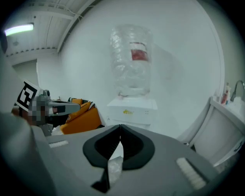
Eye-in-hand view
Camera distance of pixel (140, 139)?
6.2 cm

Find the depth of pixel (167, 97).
49.4 cm

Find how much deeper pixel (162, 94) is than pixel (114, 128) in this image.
41.4 cm

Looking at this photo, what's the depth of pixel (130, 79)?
38.3 cm

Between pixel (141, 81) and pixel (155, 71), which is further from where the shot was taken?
Pixel (155, 71)

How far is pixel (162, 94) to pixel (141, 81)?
30.1 cm

